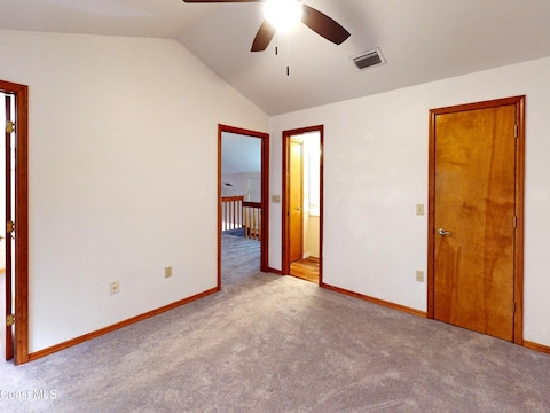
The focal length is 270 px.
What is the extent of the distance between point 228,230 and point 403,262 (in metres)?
5.58

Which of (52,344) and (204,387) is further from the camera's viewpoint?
(52,344)

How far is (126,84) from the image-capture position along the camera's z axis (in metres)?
2.67

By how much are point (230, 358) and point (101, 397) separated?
0.83m

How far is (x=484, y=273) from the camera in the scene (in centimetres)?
236

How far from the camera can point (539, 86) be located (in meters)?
2.05

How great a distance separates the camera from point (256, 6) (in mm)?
2283

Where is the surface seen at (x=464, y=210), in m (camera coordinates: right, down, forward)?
(1.79, 0.04, 2.45)

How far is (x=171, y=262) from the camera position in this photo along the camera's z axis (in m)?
3.07

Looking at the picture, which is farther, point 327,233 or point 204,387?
point 327,233

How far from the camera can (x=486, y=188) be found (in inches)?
90.8

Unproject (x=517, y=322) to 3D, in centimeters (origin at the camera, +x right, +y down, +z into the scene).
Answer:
(207, 99, 218)

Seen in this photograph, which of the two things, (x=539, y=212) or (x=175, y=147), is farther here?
(x=175, y=147)

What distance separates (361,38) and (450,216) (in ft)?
6.03

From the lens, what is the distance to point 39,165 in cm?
222

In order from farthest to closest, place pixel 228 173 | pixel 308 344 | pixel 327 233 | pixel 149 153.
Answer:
1. pixel 228 173
2. pixel 327 233
3. pixel 149 153
4. pixel 308 344

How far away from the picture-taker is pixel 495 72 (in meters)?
2.24

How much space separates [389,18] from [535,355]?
2916 millimetres

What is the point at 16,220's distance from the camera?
2150 millimetres

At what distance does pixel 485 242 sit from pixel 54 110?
12.5ft

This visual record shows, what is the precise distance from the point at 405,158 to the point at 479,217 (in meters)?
0.89

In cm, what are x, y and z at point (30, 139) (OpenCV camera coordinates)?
(-182, -50, 218)

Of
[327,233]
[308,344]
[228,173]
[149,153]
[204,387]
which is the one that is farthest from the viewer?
[228,173]
